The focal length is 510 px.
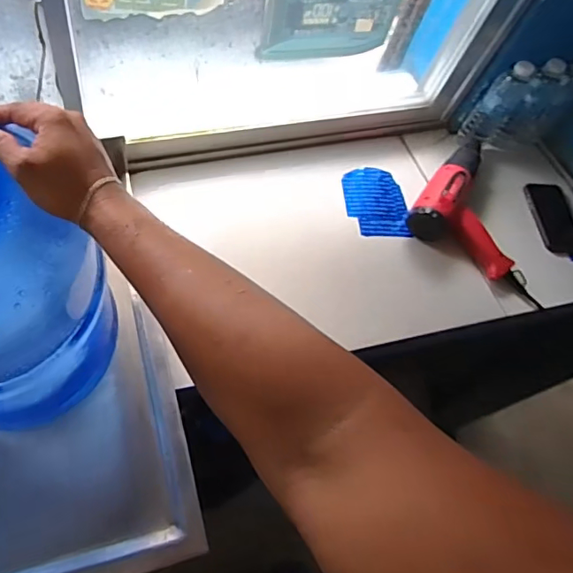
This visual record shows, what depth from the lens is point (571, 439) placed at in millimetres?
1755

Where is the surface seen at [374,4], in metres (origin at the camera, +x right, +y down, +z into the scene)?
(0.136, -0.446, 0.778)

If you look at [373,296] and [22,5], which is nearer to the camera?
[22,5]

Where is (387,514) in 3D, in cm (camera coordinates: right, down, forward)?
(4.3, 10.3, 27.0)

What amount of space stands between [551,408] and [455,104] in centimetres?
109.5

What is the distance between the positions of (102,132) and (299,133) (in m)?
0.41

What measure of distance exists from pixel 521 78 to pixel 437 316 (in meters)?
0.46

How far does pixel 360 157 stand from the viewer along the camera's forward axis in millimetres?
1053

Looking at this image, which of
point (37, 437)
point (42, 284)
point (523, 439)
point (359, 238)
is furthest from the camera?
point (523, 439)

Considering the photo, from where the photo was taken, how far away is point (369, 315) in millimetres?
982

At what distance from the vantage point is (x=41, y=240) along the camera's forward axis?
0.52 metres

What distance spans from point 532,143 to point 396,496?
105.5cm

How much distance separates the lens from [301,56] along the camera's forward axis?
0.83 metres

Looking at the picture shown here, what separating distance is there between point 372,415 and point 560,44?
3.116 ft

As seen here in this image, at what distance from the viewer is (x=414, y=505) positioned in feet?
0.87

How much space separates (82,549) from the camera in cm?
67.3

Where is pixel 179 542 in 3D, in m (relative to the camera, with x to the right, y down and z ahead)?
(-0.137, 0.301, 0.656)

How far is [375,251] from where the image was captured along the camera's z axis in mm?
974

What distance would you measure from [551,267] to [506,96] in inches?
12.85

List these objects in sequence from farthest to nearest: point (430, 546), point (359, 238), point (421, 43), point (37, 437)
point (421, 43) > point (359, 238) > point (37, 437) > point (430, 546)

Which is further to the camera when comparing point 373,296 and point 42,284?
point 373,296

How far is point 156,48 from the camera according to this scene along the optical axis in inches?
27.74

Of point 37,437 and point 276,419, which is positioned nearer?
point 276,419
